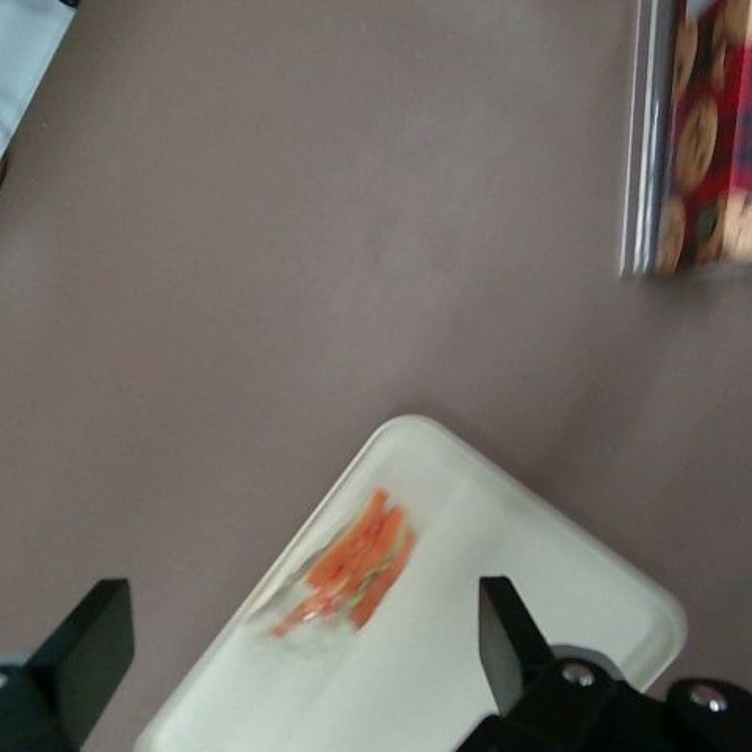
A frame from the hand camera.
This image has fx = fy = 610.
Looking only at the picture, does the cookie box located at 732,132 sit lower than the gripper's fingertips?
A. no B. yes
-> A.
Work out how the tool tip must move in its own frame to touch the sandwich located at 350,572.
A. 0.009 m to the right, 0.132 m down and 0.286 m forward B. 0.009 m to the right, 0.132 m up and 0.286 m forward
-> A.
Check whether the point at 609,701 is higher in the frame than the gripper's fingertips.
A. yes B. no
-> B.
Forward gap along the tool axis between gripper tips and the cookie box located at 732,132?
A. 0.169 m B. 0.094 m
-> A.
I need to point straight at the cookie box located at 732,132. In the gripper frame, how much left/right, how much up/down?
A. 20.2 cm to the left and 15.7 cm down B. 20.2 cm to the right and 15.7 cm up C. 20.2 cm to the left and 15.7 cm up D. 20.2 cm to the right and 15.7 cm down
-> B.
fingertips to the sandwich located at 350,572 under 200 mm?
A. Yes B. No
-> B.
